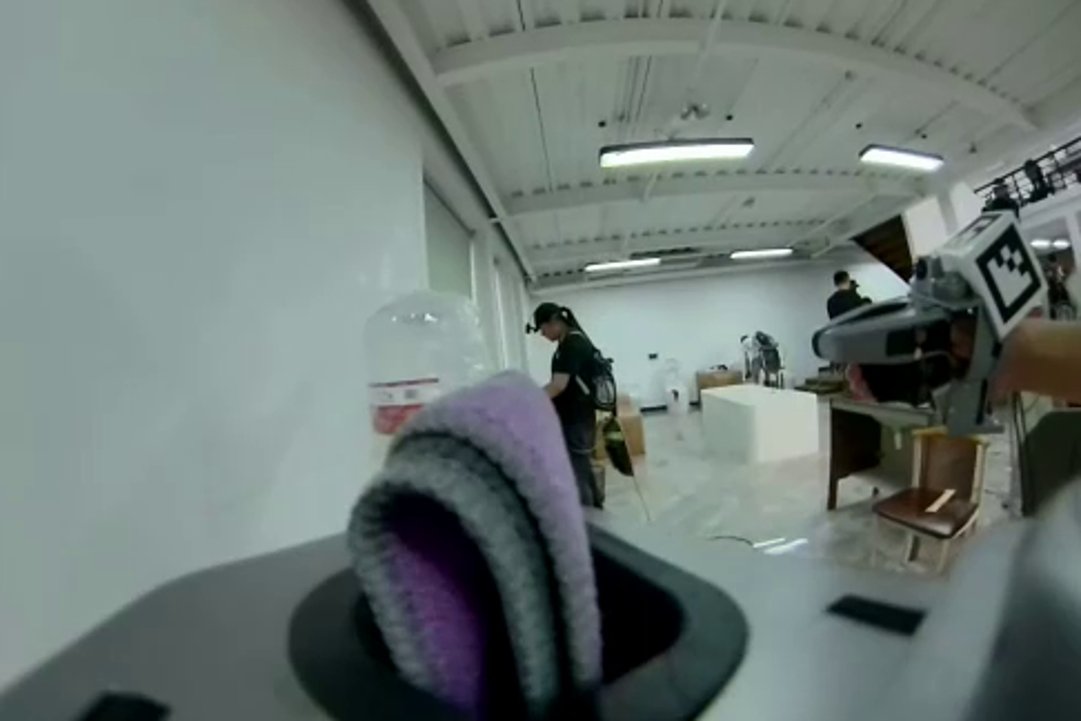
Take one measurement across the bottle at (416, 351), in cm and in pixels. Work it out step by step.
Real span ≈ 25.2 cm
Edge pixels: (368, 383), (474, 314)
Apparent span = √((474 - 368)² + (383 - 314)²) = 126 px
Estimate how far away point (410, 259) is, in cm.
150.5
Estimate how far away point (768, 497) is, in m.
1.964
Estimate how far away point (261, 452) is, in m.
0.613
